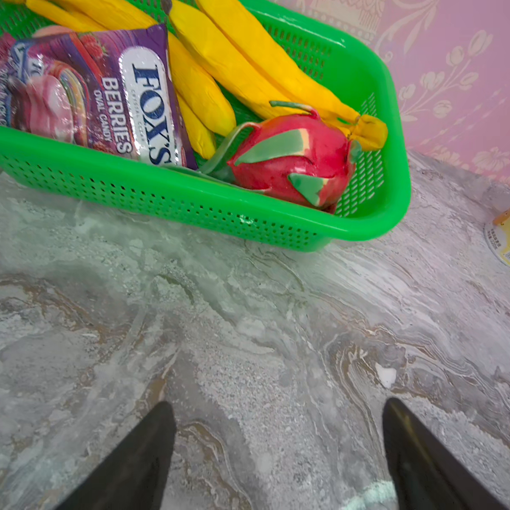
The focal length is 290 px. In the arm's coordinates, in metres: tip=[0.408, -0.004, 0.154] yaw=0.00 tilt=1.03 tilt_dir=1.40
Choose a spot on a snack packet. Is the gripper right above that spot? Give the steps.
Snack packet: at (82, 89)
Where the gripper would land: (228, 424)
Gap right in the image ≈ -0.138 m
Gap up in the image ≈ 0.207 m
Image right, in the arm's axes = (cos(yaw), sin(yaw)) = (cos(0.00), sin(0.00)) = (1.000, 0.000)
Image up, in the arm's axes = (-sin(yaw), cos(yaw)) = (0.000, 1.000)
Move = gap right * image right + gap up * image up = -0.138 * (1.000, 0.000) + 0.207 * (0.000, 1.000) = (-0.138, 0.207) m
New position = tip + move = (0.408, -0.004) + (-0.138, 0.207) = (0.270, 0.203) m
Distance to move = sqrt((-0.138)^2 + 0.207^2) = 0.249 m
Lined up (within 0.02 m)? 0.249 >= 0.02, so no
